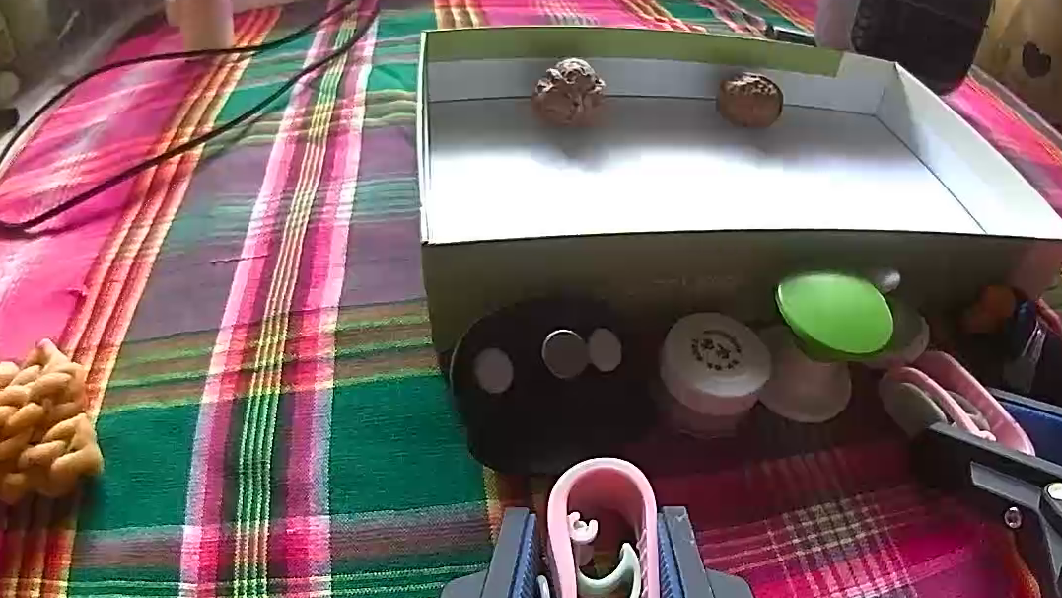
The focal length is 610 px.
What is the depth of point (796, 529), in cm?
13.6
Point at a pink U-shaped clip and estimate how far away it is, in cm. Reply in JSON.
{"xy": [601, 483], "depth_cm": 12.1}
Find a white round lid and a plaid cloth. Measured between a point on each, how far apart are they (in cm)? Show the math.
White round lid: at (717, 366), depth ~ 14.1 cm
Plaid cloth: at (289, 495), depth ~ 12.7 cm
Offset in the image plane ~ 10.4 cm
Depth offset = 14.1 - 12.7 = 1.4 cm
Total distance = sqrt(offset in the image plane**2 + depth offset**2) = sqrt(10.4**2 + 1.4**2) = 10.5 cm
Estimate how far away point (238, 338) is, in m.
0.153
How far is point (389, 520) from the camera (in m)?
0.127
